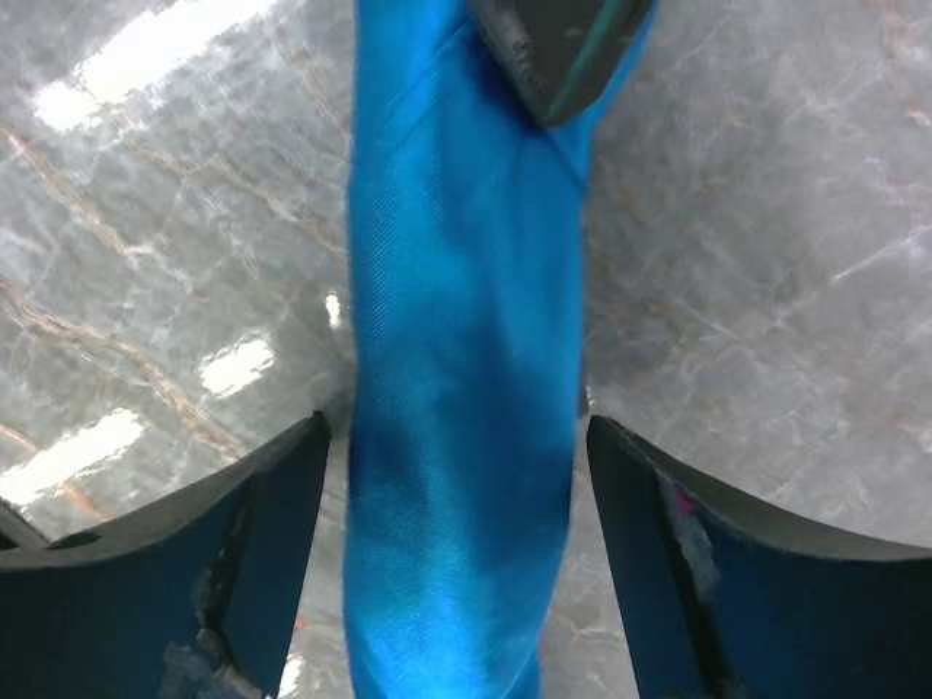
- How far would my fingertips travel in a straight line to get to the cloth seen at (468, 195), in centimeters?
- 6.7 cm
